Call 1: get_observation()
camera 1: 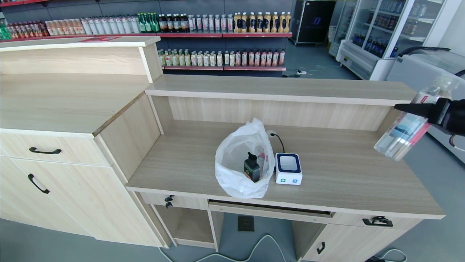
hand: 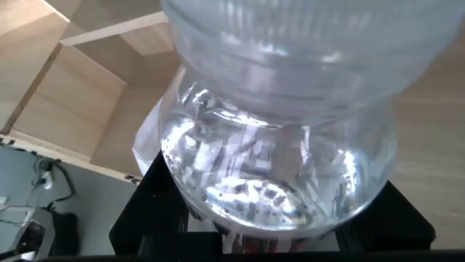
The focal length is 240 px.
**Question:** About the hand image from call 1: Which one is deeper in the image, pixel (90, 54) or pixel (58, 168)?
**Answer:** pixel (58, 168)

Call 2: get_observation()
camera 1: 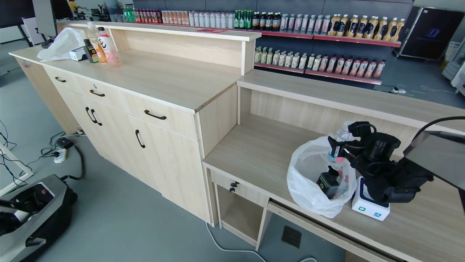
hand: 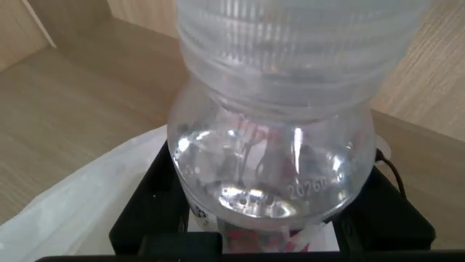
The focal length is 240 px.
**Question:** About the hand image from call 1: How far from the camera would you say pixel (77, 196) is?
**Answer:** ~71.9 inches

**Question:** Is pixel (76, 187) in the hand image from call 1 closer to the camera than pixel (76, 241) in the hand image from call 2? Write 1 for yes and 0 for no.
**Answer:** 0

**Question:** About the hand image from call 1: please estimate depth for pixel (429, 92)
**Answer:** ~17.4 inches

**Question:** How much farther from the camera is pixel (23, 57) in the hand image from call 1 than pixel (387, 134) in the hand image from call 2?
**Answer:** 19.8 inches

